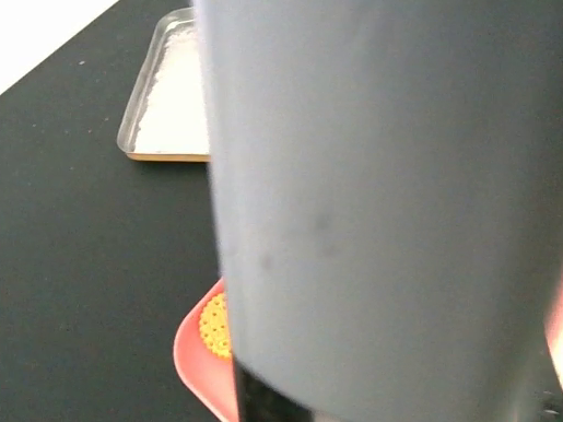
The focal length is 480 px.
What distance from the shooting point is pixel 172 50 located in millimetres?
467

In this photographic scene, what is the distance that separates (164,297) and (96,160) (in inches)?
6.17

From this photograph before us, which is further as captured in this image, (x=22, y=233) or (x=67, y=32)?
(x=67, y=32)

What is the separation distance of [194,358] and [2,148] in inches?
11.97

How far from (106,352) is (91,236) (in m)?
0.101

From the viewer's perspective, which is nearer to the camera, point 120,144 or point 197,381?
point 197,381

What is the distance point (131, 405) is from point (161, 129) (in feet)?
0.755

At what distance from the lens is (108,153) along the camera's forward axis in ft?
1.384

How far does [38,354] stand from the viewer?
0.337 metres

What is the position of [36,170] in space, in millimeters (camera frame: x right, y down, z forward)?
(-229, -39, 428)

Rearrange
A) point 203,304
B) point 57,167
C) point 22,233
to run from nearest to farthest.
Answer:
point 203,304 < point 22,233 < point 57,167

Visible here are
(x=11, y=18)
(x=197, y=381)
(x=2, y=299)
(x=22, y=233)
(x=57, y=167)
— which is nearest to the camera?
(x=197, y=381)

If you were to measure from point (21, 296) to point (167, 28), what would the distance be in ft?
0.977

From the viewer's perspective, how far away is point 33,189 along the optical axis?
41.7cm

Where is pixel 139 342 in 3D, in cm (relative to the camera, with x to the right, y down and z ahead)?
(-10.2, 9.4, 32.9)

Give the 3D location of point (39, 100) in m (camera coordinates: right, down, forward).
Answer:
(-0.249, -0.114, 0.474)

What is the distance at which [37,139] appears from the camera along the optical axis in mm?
448

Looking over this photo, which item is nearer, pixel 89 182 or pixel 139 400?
pixel 139 400

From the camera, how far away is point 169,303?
340 millimetres

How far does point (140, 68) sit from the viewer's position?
0.469 m

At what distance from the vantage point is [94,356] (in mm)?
329

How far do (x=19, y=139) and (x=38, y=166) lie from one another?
0.049 m

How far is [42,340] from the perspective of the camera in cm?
34.2
